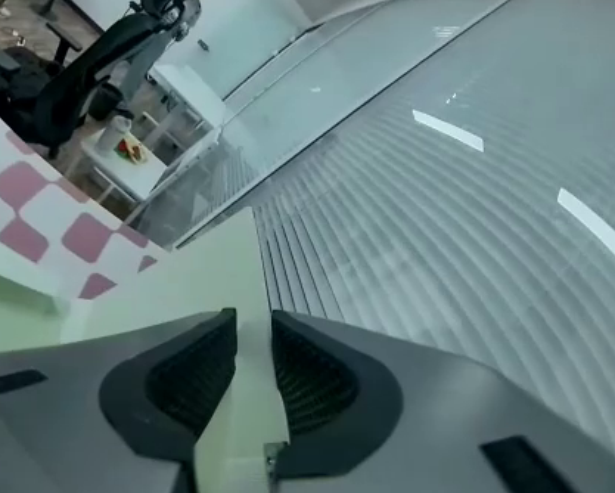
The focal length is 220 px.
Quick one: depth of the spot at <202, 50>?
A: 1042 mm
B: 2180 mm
B
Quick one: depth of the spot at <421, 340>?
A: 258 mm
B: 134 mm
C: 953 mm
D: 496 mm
A
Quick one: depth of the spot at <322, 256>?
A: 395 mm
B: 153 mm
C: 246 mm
A
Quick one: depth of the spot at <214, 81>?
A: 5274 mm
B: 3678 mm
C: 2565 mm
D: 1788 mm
C
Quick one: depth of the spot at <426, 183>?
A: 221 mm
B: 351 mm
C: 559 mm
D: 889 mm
B
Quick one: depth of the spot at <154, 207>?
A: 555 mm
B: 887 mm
B
